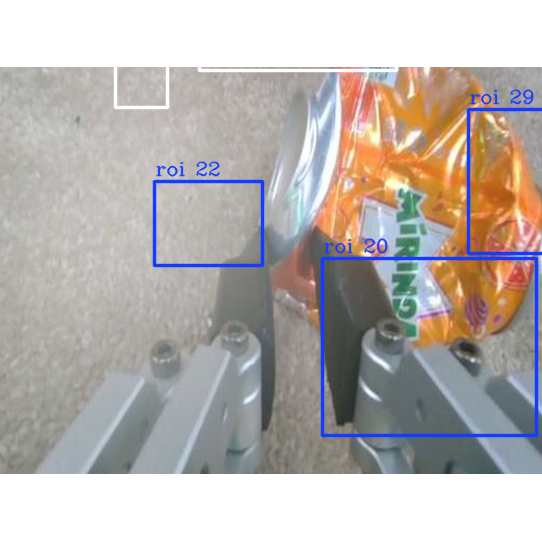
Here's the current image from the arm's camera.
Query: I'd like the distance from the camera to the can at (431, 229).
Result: 13 cm
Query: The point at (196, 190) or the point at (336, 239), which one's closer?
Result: the point at (336, 239)
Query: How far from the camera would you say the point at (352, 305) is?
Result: 9 cm
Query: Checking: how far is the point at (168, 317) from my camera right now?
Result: 14 cm
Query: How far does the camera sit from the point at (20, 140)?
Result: 15 cm
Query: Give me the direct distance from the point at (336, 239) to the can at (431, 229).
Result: 4 cm
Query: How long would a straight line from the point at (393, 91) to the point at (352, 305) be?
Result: 8 cm
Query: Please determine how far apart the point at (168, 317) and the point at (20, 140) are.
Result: 9 cm
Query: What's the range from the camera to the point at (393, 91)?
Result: 14 cm
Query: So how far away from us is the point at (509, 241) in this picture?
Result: 13 cm
